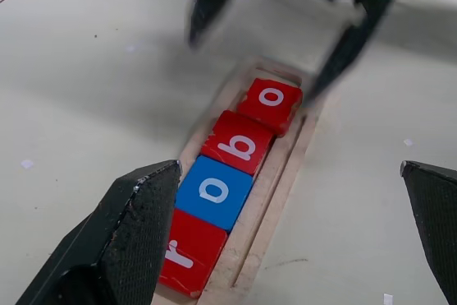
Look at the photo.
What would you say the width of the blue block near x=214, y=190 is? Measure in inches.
That'd be about 1.2 inches.
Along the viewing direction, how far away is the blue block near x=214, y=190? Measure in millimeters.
158 millimeters, roughly.
